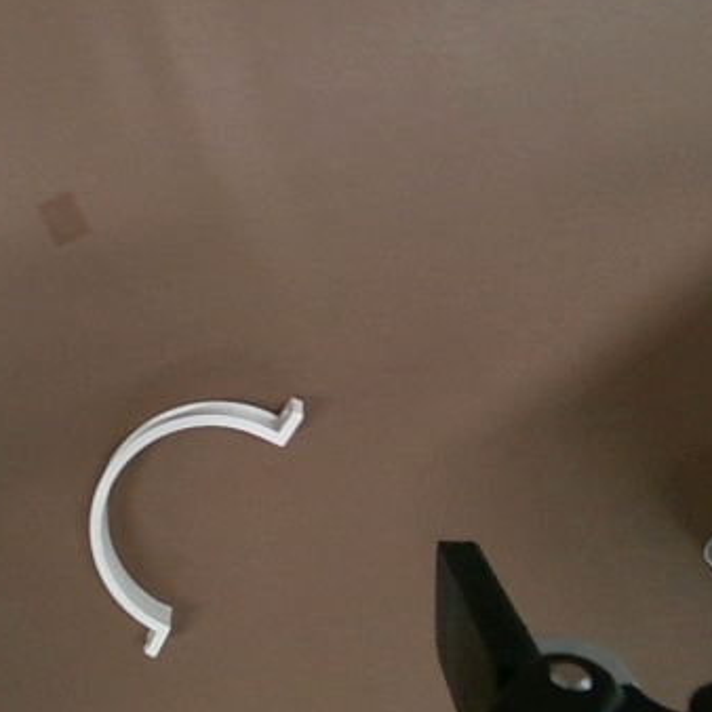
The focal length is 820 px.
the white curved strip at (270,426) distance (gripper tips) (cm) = 36.4
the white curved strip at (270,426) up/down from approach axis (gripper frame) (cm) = down 8.1
